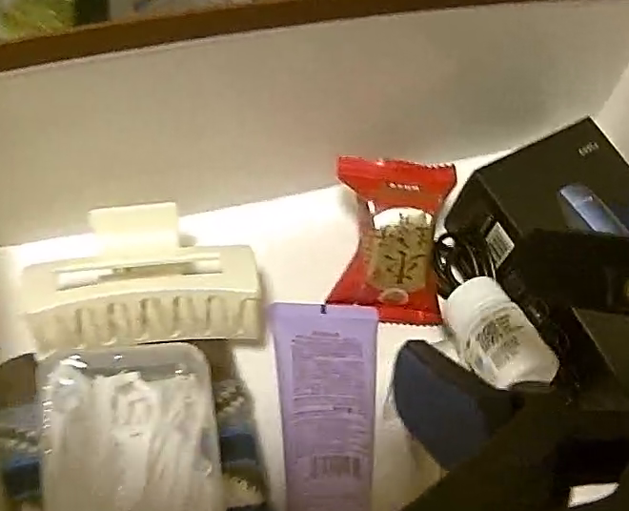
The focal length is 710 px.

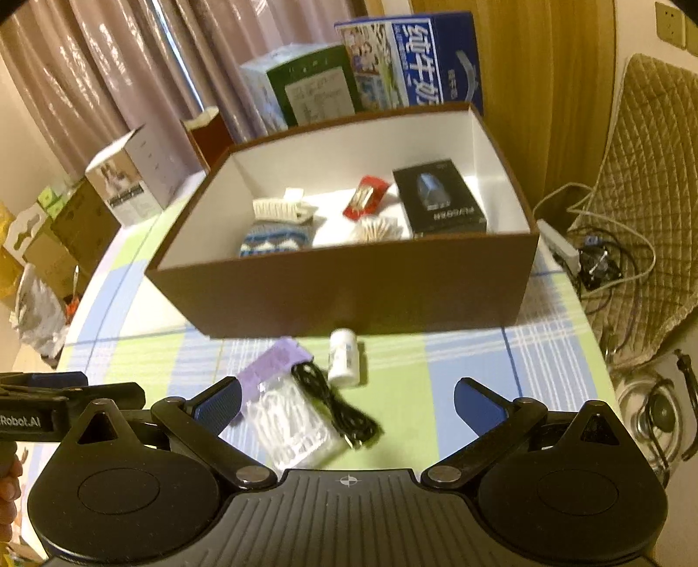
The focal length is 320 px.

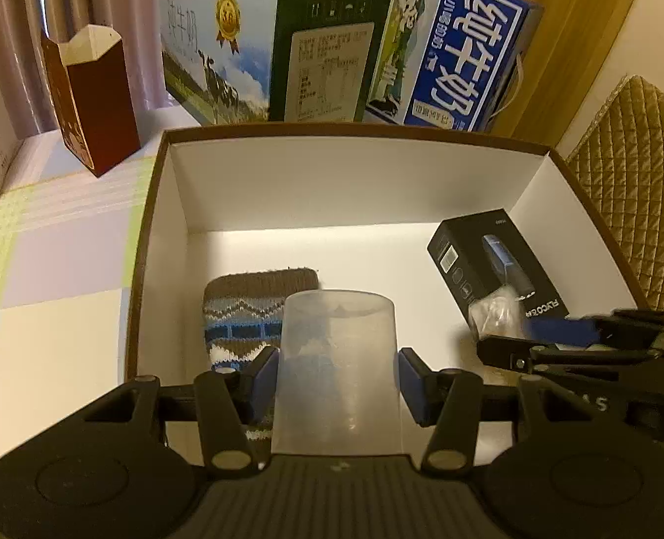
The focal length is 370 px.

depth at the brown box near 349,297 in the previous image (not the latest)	26.3 cm.
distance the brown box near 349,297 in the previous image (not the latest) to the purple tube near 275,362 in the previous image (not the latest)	10.4 cm.
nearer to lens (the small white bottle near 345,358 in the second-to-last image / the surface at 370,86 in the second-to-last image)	The small white bottle near 345,358 in the second-to-last image.
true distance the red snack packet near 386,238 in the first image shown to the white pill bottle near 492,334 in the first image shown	5.9 cm.
